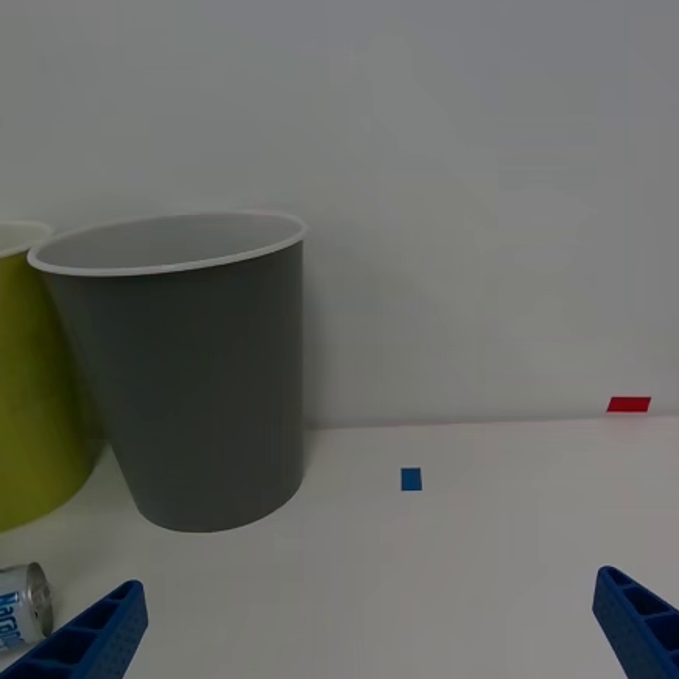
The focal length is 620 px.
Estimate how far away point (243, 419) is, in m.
0.469
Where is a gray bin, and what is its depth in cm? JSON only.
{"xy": [197, 366], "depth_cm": 43.3}
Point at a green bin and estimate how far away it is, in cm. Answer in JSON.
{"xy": [31, 383], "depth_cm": 52.4}
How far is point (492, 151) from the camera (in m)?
0.508
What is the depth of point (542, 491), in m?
0.523
